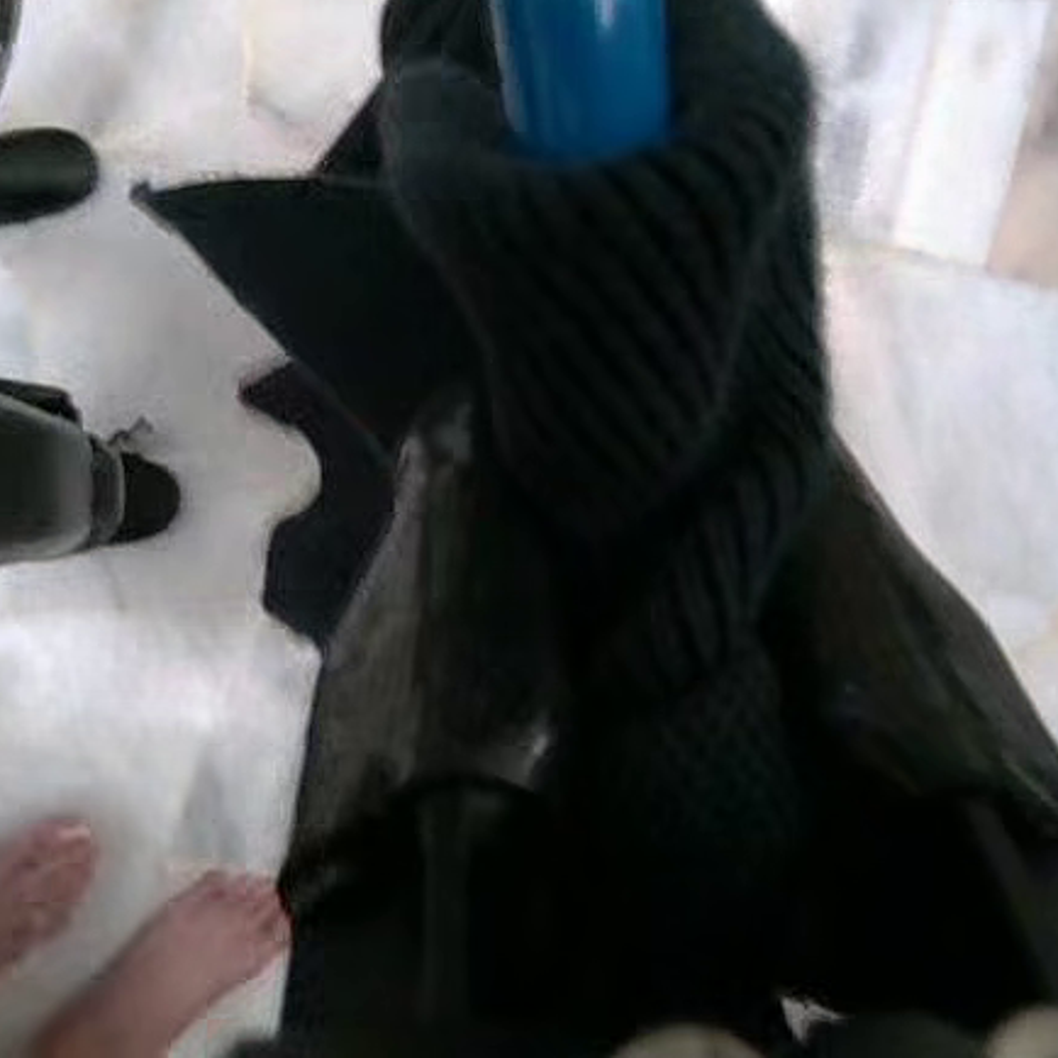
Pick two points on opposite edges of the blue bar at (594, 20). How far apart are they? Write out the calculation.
Actual size ≈ 1.1 cm
Edges: (494, 29), (664, 15)
Apparent size = √((664 − 494)² + (29 − 15)²) = 171 px
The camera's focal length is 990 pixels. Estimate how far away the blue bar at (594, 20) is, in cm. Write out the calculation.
Depth = focal length × actual size / apparent size = 990 × 1.1 / 171 = 6.4 cm
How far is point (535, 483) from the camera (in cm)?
6.3
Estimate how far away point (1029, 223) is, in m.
0.988
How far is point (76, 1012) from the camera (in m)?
0.740
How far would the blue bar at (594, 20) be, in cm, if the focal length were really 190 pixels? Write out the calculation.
Depth = focal length × actual size / apparent size = 190 × 1.1 / 171 = 1.2 cm
